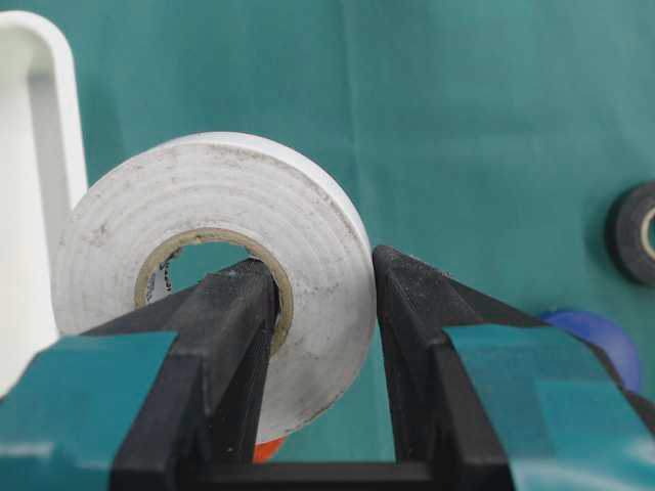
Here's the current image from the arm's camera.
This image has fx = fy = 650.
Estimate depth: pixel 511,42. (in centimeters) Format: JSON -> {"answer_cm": 40.6}
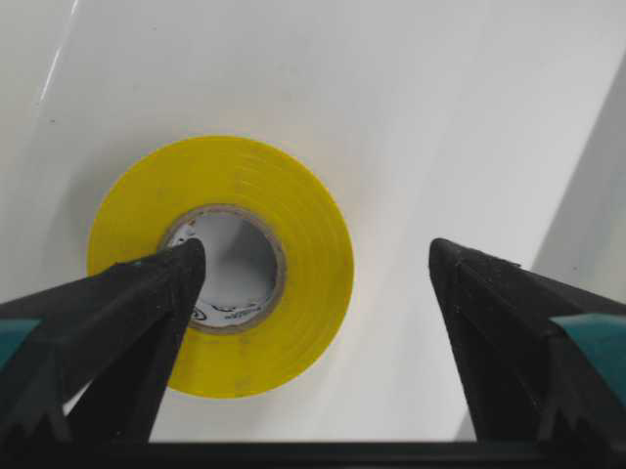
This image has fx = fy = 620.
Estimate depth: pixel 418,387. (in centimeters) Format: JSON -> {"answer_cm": 19.9}
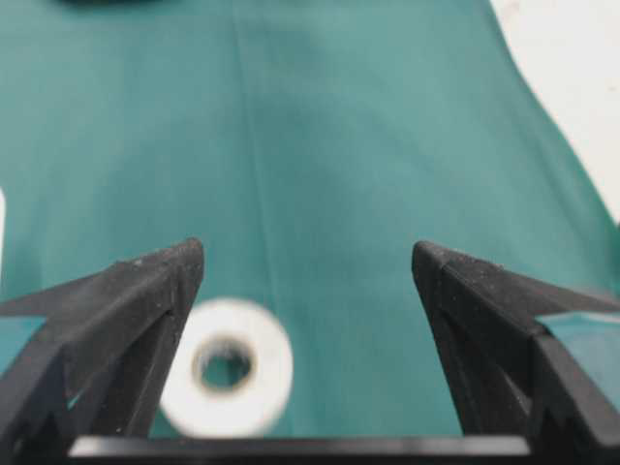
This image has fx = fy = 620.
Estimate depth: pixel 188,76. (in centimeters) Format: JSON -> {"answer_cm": 49.6}
